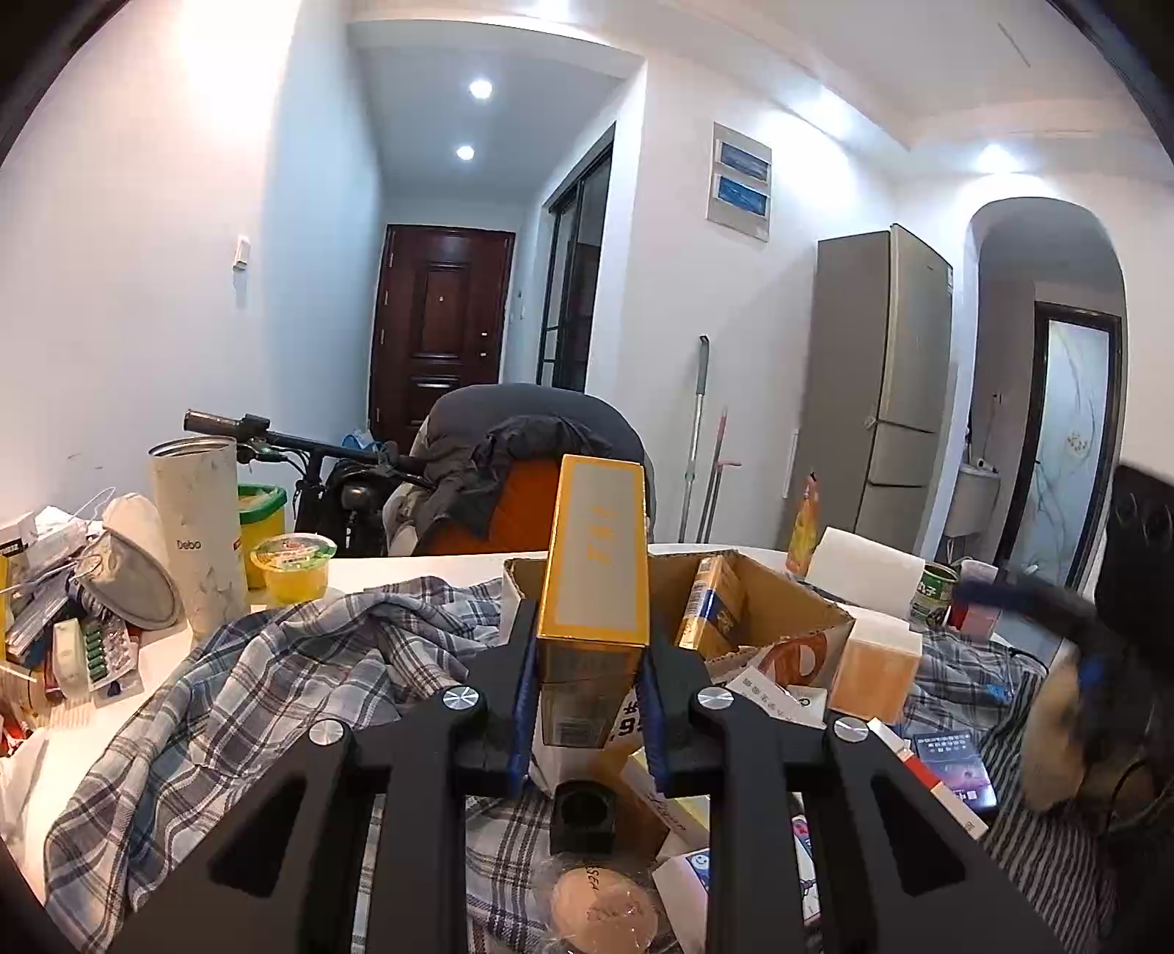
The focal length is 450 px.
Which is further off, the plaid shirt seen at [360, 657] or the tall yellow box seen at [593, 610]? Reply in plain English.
I think the plaid shirt.
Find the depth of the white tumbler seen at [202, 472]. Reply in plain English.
Its depth is about 24.6 centimeters.
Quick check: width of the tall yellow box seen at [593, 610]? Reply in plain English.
The tall yellow box seen at [593, 610]: about 2.3 centimeters.
